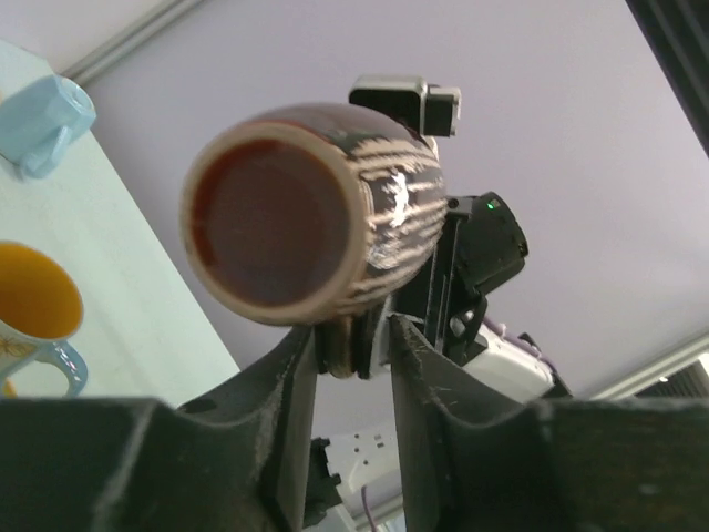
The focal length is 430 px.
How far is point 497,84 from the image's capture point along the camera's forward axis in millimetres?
781

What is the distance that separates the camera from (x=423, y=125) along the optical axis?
0.258m

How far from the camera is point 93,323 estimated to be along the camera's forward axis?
1.705 feet

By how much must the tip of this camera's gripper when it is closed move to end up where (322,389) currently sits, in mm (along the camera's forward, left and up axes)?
(715, 69, -222)

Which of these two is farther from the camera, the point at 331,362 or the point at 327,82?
the point at 327,82

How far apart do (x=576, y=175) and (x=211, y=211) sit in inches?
32.69

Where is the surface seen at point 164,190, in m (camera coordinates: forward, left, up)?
(0.834, 0.375, 0.154)

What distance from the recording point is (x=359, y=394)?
858 mm

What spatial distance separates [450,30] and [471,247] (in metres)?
0.631

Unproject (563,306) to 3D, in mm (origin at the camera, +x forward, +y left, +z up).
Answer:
(818, -389, -70)

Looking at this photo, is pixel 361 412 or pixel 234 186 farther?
pixel 361 412

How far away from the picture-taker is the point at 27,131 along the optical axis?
1.717ft

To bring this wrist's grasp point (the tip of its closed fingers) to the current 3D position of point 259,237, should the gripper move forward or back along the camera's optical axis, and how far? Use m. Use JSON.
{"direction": "back", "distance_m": 0.048}

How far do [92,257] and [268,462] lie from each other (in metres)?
0.626

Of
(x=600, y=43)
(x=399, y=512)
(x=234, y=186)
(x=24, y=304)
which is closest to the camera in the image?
(x=234, y=186)

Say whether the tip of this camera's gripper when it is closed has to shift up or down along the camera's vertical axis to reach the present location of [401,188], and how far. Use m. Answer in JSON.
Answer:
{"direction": "up", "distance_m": 0.037}

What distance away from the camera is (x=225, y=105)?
812 mm

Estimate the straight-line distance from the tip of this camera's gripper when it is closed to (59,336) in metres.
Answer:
0.295

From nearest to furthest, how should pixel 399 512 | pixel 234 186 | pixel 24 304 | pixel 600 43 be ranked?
pixel 234 186 → pixel 24 304 → pixel 600 43 → pixel 399 512

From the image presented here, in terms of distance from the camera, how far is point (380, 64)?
0.789 m

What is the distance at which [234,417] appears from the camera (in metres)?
0.067

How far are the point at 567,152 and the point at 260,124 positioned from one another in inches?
32.44

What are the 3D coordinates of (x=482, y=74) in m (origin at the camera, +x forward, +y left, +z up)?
(0.781, -0.226, 0.353)

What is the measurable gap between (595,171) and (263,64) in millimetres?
644

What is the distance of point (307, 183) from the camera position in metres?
0.094

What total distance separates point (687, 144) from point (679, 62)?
157.0 cm

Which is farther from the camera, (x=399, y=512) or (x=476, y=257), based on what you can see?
(x=399, y=512)
